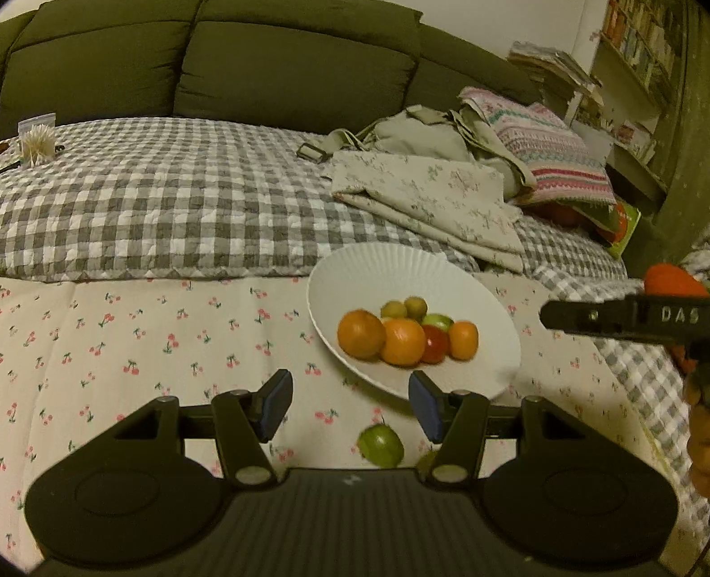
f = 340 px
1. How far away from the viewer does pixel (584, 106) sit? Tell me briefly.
Seen from the camera, pixel (584, 106) lies at a depth of 1.141 meters.
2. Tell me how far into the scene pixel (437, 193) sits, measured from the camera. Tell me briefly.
Pixel (437, 193) appears at a camera distance of 0.534 meters.
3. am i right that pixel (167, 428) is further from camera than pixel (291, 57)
no
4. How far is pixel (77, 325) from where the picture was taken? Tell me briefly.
The distance from the camera to pixel (77, 325) is 0.225 meters.
